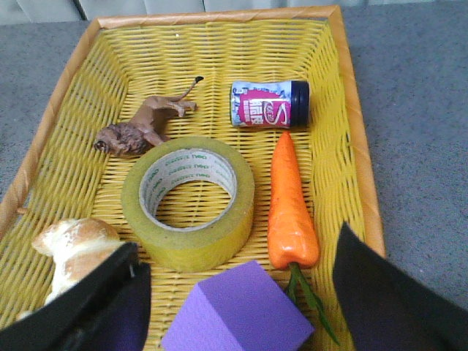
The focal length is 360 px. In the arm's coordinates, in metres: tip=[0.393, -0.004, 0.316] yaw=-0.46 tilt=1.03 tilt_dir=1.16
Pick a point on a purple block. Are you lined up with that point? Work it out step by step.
Purple block: pixel (238, 310)
Where the gripper would land if lowered straight down: (259, 344)
Offset right in the image ≈ -0.012 m
Offset up in the image ≈ 0.019 m
Image right, in the arm's axes = (cos(yaw), sin(yaw)) = (cos(-0.46), sin(-0.46)) = (0.896, -0.444)
Image up, in the arm's axes = (-sin(yaw), cos(yaw)) = (0.444, 0.896)
Move = offset right × image right + offset up × image up = -0.012 × (0.896, -0.444) + 0.019 × (0.444, 0.896) = (-0.002, 0.022) m
Target = tip + move = (0.393, -0.004) + (-0.002, 0.022) = (0.391, 0.018) m
Length of the move = √((-0.002)² + 0.022²) = 0.022 m
Lined up (within 0.02 m)? 0.022 ≥ 0.02, so no
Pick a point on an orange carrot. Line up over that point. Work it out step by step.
Orange carrot: pixel (293, 241)
Where the gripper would land if lowered straight down: (259, 344)
Offset right in the image ≈ 0.028 m
Offset up in the image ≈ 0.079 m
Image right, in the arm's axes = (cos(yaw), sin(yaw)) = (cos(-0.46), sin(-0.46)) = (0.896, -0.444)
Image up, in the arm's axes = (-sin(yaw), cos(yaw)) = (0.444, 0.896)
Move = offset right × image right + offset up × image up = 0.028 × (0.896, -0.444) + 0.079 × (0.444, 0.896) = (0.060, 0.058) m
Target = tip + move = (0.393, -0.004) + (0.060, 0.058) = (0.453, 0.054) m
Length of the move = √(0.060² + 0.058²) = 0.083 m
Lined up before moving (within 0.02 m)? 0.083 ≥ 0.02, so no
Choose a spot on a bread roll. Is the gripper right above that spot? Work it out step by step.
Bread roll: pixel (78, 244)
Where the gripper would land if lowered straight down: (259, 344)
Offset right in the image ≈ -0.134 m
Offset up in the image ≈ 0.079 m
Image right, in the arm's axes = (cos(yaw), sin(yaw)) = (cos(-0.46), sin(-0.46)) = (0.896, -0.444)
Image up, in the arm's axes = (-sin(yaw), cos(yaw)) = (0.444, 0.896)
Move = offset right × image right + offset up × image up = -0.134 × (0.896, -0.444) + 0.079 × (0.444, 0.896) = (-0.085, 0.130) m
Target = tip + move = (0.393, -0.004) + (-0.085, 0.130) = (0.308, 0.126) m
Length of the move = √((-0.085)² + 0.130²) = 0.155 m
Lined up (within 0.02 m)? 0.155 ≥ 0.02, so no
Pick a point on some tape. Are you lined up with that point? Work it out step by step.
Tape: pixel (191, 248)
Where the gripper would land if lowered straight down: (259, 344)
Offset right in the image ≈ -0.048 m
Offset up in the image ≈ 0.071 m
Image right, in the arm's axes = (cos(yaw), sin(yaw)) = (cos(-0.46), sin(-0.46)) = (0.896, -0.444)
Image up, in the arm's axes = (-sin(yaw), cos(yaw)) = (0.444, 0.896)
Move = offset right × image right + offset up × image up = -0.048 × (0.896, -0.444) + 0.071 × (0.444, 0.896) = (-0.011, 0.085) m
Target = tip + move = (0.393, -0.004) + (-0.011, 0.085) = (0.382, 0.081) m
Length of the move = √((-0.011)² + 0.085²) = 0.086 m
Lined up (within 0.02 m)? 0.086 ≥ 0.02, so no
